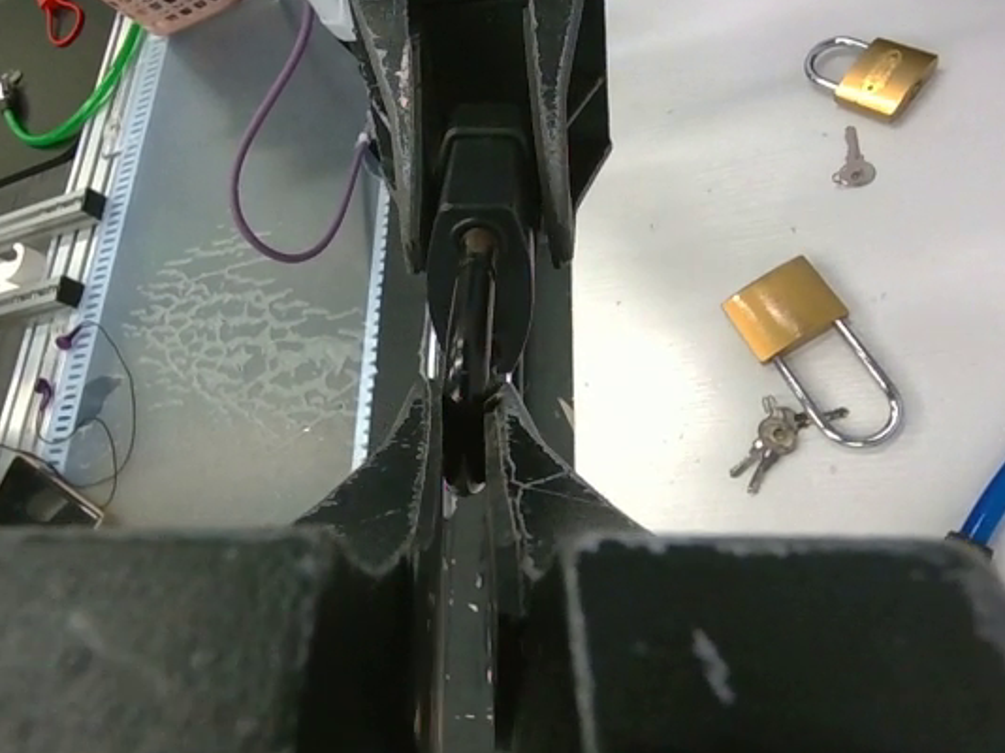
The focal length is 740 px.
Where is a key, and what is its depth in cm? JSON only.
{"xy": [857, 174], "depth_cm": 45.5}
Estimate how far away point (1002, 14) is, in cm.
45.0
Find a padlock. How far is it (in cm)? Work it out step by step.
Pixel: (785, 309)
Edge pixels: (761, 277), (880, 442)
Size in the image = sqrt((880 - 761)^2 + (442 - 277)^2) = 203 px
Physical size: about 11.2 cm
Depth = focal length * physical size / size in the image = 740 * 11.2 / 203 = 40.8 cm
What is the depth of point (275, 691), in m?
0.031
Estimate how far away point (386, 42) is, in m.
0.197
